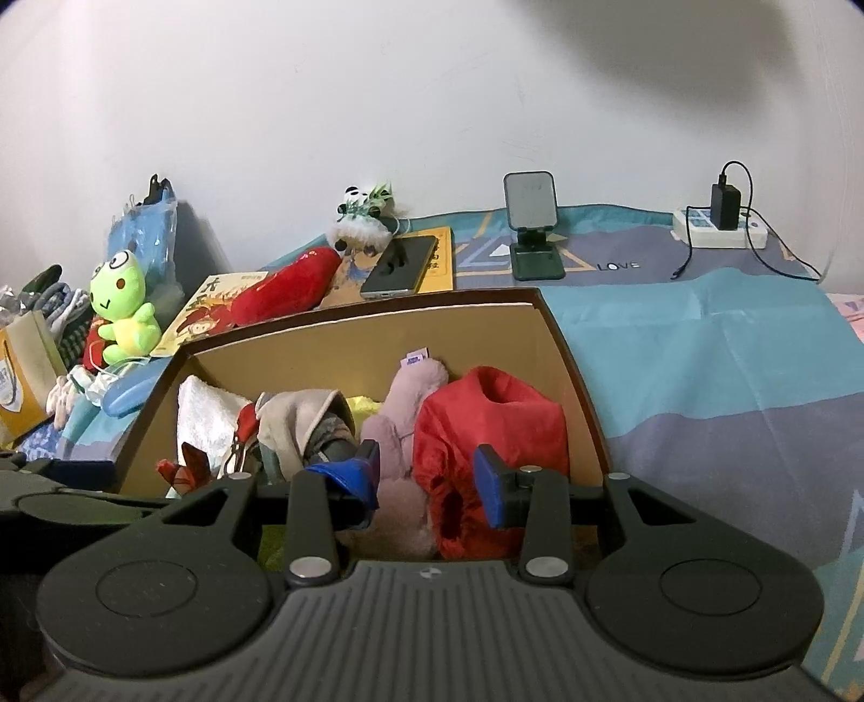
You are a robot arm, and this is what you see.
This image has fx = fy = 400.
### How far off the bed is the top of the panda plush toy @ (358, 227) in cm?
It reaches 10 cm.

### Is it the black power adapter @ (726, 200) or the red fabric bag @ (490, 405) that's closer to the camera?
It's the red fabric bag.

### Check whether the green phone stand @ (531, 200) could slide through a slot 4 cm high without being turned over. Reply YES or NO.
NO.

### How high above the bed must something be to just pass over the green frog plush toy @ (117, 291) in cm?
Its top is 15 cm up.

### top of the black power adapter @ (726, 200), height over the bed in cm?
It reaches 10 cm.

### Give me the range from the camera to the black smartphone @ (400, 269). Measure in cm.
Looks like 53 cm.

